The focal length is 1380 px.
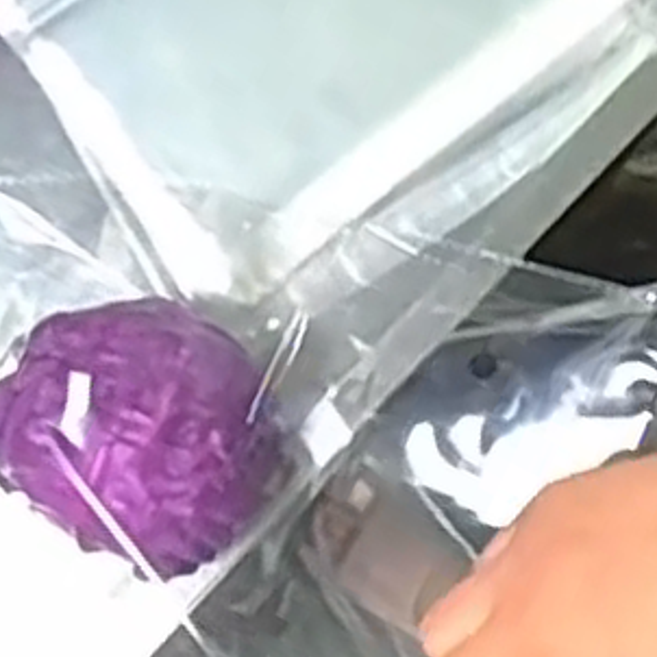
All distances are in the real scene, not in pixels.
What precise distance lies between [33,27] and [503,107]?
0.221 meters

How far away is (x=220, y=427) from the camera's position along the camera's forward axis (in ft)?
1.727

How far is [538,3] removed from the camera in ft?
2.063

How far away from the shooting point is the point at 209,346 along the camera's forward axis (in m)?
0.540

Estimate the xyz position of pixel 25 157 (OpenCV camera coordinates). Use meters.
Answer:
(-0.139, -0.079, 0.632)

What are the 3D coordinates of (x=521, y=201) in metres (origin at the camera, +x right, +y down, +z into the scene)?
(0.083, -0.055, 0.591)

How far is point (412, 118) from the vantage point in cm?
63.1

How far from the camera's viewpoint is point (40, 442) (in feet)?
1.718

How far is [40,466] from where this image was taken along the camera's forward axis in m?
0.533

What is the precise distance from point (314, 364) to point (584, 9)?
206mm

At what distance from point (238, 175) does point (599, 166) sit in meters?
0.163

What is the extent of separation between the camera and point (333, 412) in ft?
1.926

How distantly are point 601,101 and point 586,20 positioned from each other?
0.173 feet

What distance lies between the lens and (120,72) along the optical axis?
2.076ft

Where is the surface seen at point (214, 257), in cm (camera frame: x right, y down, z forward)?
(-5.1, -3.2, 61.5)

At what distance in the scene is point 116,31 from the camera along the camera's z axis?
63.4 cm

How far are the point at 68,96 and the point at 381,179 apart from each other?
0.489ft

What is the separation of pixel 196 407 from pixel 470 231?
15.1cm
